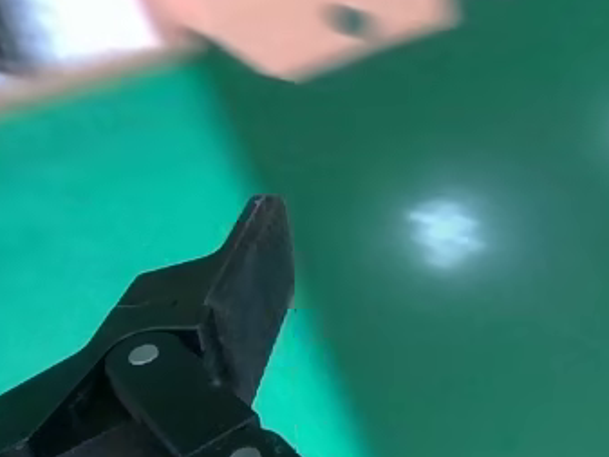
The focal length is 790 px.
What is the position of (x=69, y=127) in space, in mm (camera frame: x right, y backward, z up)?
(-121, -454, 55)

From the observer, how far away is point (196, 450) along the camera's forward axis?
9.0cm

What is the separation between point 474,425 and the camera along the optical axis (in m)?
0.49

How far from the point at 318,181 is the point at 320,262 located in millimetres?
51

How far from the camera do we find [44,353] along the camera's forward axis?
430 mm

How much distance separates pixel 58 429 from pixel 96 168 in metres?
0.36

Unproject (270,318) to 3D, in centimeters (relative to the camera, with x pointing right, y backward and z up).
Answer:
(-0.5, -14.1, -1.5)

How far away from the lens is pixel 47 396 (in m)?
0.11

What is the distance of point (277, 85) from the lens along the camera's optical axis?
500mm

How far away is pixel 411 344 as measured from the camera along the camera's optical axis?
492mm

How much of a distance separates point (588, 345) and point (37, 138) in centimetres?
37.0

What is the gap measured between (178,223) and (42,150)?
77 millimetres

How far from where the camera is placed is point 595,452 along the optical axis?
517 mm

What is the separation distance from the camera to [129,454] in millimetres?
109

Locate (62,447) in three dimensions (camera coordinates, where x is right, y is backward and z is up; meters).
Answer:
(-0.027, -0.102, -0.025)

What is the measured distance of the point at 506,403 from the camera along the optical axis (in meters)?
0.50
